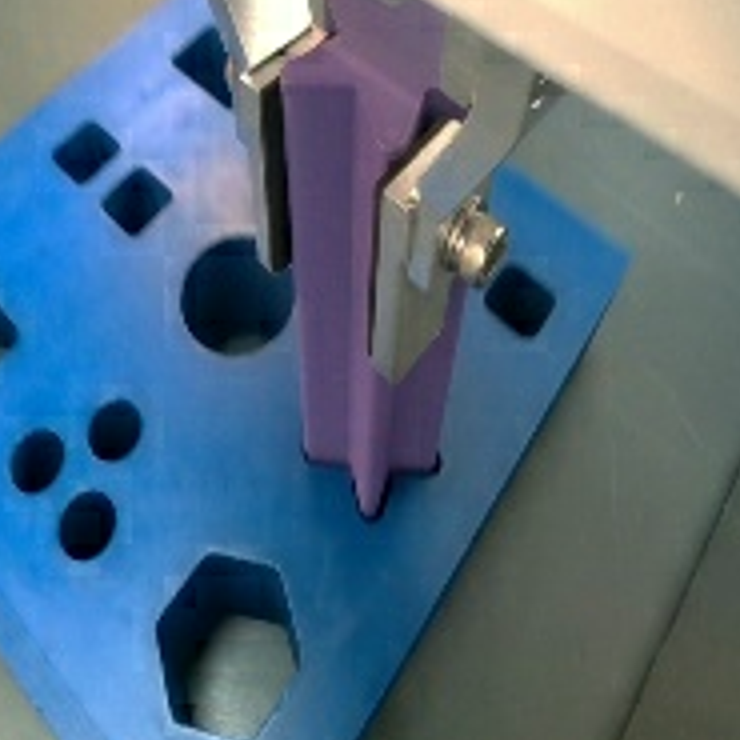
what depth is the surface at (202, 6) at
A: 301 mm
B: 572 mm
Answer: A: 301 mm
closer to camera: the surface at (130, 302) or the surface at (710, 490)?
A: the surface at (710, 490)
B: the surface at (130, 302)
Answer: B: the surface at (130, 302)
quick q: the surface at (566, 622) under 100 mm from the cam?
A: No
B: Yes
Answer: A: No
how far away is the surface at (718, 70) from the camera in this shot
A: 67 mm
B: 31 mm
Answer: A: 67 mm
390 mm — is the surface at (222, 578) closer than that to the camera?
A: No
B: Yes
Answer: B: Yes
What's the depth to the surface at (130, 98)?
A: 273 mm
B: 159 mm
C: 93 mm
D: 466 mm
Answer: A: 273 mm
